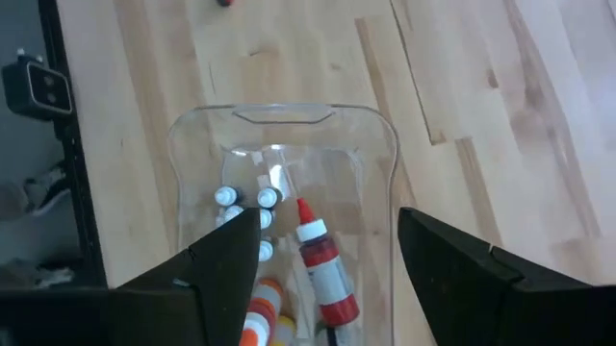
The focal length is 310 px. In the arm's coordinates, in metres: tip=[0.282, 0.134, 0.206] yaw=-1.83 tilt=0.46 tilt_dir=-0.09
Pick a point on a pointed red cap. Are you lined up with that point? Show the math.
Pointed red cap: at (306, 216)
Going straight down, the gripper lands at: (334, 209)
Error right in the image ≈ -0.026 m
Error up in the image ≈ -0.007 m
Image right, in the arm's axes = (cos(yaw), sin(yaw)) = (cos(-1.83), sin(-1.83)) = (-0.256, -0.967)
Image up, in the arm's axes = (-sin(yaw), cos(yaw)) = (0.967, -0.256)
Move = error right * image right + error up * image up = -0.026 * (-0.256, -0.967) + (-0.007) * (0.967, -0.256) = (0.000, 0.027) m
Target = tip + move = (0.282, 0.134) + (0.000, 0.027) = (0.282, 0.161) m
Length of the move = sqrt(0.000^2 + 0.027^2) = 0.027 m
Lined up (within 0.02 m)? 0.027 >= 0.02, so no
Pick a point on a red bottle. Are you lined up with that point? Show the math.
Red bottle: at (320, 253)
Going straight down, the gripper lands at: (334, 209)
Error right in the image ≈ -0.013 m
Error up in the image ≈ -0.040 m
Image right, in the arm's axes = (cos(yaw), sin(yaw)) = (cos(-1.83), sin(-1.83)) = (-0.256, -0.967)
Image up, in the arm's axes = (-sin(yaw), cos(yaw)) = (0.967, -0.256)
Move = error right * image right + error up * image up = -0.013 * (-0.256, -0.967) + (-0.040) * (0.967, -0.256) = (-0.035, 0.023) m
Target = tip + move = (0.282, 0.134) + (-0.035, 0.023) = (0.247, 0.157) m
Length of the move = sqrt((-0.035)^2 + 0.023^2) = 0.042 m
Lined up (within 0.02 m)? 0.042 >= 0.02, so no
